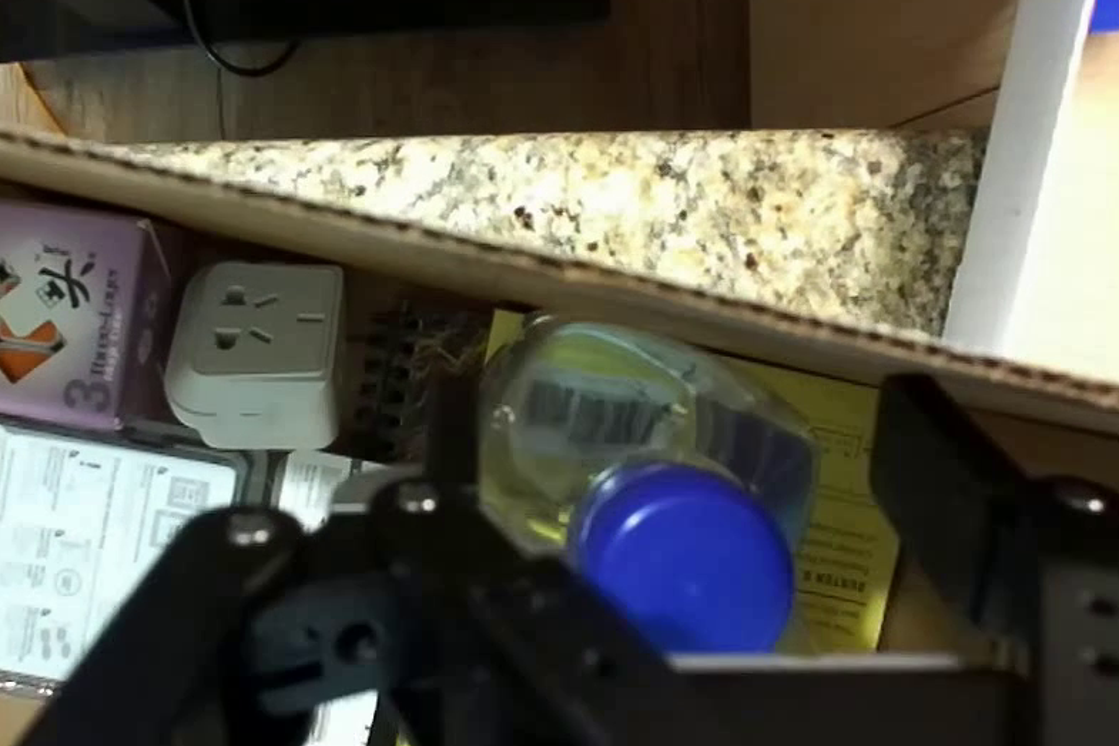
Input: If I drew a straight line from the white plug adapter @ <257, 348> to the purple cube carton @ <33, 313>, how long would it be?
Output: 63 mm
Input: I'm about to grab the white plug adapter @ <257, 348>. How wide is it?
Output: 51 mm
